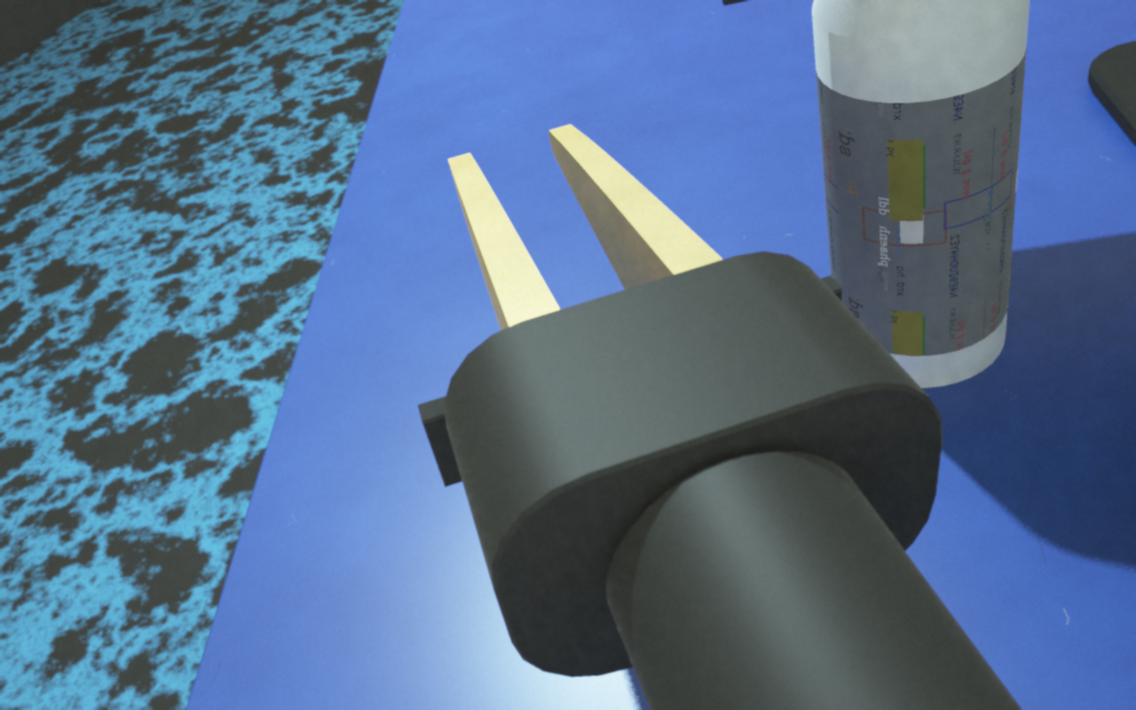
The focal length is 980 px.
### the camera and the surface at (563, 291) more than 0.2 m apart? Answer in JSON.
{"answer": true}

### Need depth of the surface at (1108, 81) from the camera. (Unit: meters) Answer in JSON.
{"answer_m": 0.443}

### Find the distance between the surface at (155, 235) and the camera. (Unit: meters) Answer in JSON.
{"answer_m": 2.161}

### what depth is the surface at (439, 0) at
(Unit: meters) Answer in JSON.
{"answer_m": 0.765}

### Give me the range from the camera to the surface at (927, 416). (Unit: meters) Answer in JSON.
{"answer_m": 0.161}

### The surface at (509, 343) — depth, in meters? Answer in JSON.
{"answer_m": 0.176}

